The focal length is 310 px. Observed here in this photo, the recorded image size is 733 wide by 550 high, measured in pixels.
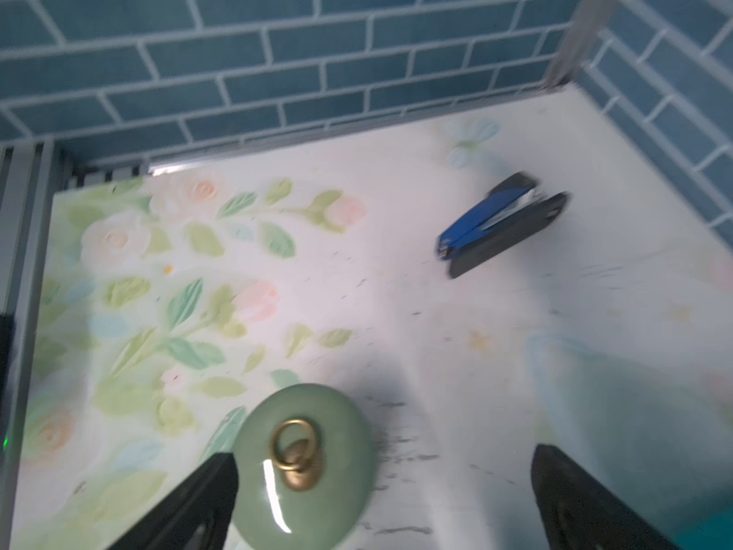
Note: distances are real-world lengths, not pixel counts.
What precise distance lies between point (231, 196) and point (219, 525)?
321 millimetres

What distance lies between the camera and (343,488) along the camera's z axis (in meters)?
0.16

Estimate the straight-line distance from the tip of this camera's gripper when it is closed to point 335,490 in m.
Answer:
0.08

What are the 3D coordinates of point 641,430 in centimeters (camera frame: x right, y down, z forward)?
(23.6, 12.4, 25.6)

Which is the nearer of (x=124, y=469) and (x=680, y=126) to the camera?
(x=124, y=469)

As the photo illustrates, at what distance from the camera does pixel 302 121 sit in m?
0.45

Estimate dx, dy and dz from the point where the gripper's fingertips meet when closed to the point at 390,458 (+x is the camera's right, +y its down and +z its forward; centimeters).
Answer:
(1.6, 8.1, 14.4)

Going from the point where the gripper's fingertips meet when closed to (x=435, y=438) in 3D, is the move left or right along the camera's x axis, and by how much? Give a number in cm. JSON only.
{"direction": "right", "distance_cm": 5.3}

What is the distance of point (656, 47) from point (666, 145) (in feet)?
0.43

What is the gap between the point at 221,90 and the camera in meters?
0.39

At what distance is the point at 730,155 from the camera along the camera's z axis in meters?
0.39

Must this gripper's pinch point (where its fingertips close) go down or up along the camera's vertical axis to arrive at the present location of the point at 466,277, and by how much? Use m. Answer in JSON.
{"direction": "up", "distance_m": 0.050}

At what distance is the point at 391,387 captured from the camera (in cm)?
26.2

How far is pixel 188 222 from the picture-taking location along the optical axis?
1.092 ft

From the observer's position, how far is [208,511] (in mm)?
82

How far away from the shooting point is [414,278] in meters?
0.31

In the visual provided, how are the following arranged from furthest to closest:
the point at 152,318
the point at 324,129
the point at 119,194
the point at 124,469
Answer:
1. the point at 324,129
2. the point at 119,194
3. the point at 152,318
4. the point at 124,469

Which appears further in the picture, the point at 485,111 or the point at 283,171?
the point at 485,111

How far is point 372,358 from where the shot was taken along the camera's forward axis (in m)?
0.27

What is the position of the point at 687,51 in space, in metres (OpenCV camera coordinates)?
(0.440, -0.285, 0.417)

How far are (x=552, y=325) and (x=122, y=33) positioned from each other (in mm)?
505

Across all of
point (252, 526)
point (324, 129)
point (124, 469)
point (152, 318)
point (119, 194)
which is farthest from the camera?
point (324, 129)

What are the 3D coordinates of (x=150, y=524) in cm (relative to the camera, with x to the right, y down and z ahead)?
(-4.8, 5.1, 6.8)

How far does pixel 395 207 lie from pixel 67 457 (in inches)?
13.63

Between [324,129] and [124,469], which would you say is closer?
[124,469]

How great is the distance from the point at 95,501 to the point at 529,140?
1.849ft

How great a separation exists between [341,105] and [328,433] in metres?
0.42
